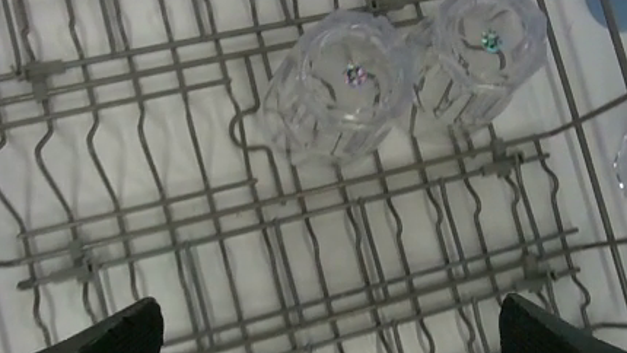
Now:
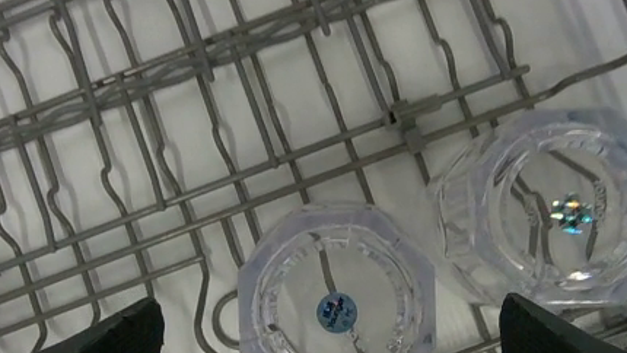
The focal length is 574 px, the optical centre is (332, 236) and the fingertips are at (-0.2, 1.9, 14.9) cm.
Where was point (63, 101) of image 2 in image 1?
out of view
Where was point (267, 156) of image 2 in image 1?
[282, 18]
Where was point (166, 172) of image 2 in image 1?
[209, 15]
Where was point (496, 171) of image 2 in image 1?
[448, 15]
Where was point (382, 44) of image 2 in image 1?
out of view
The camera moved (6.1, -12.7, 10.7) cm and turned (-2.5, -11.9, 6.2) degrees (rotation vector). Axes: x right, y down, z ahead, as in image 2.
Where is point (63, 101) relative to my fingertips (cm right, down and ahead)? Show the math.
Same point in image 1: out of view, so can't triangulate
Estimated depth ≈ 28.6 cm
Right of the camera = (x − centre x) × depth / focal length = (63 − 332) × 28.6 / 574 = -13.4 cm
Down from the camera = (y − centre y) × depth / focal length = (101 − 236) × 28.6 / 574 = -6.7 cm
Offset = (right, down, depth) − fingertips = (-13.4, -6.7, 28.6) − (-0.2, 1.9, 14.9) = (-13.2, -8.6, 13.7) cm
Between the fingers? no
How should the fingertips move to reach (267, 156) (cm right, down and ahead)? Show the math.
Same point in image 1: (282, 18)
Lens distortion: small
With the camera's turn undone = (282, 18) rotated by (2.5, 11.9, -6.2) degrees = (376, -11)
Disparity in y = -11 − 156 = -167 px
Pixels from centre = -11 − 236 = -247 px
Depth = (focal length × move down − pixels from centre × move ahead) / disparity = (574 × (-12.7) − (-247) × 10.7) / (-167) = (-7289.8 − (-2642.9)) / (-167) = -4646.9 / (-167) = 27.8 cm
Right of the camera = (x − centre x) × depth / focal length = (267 − 332) × 27.8 / 574 = -3.1 cm
Down from the camera = (y − centre y) × depth / focal length = (156 − 236) × 27.8 / 574 = -3.9 cm
Offset = (right, down, depth) − fingertips = (-3.1, -3.9, 27.8) − (-0.2, 1.9, 14.9) = (-2.9, -5.8, 12.9) cm
Between the fingers? no
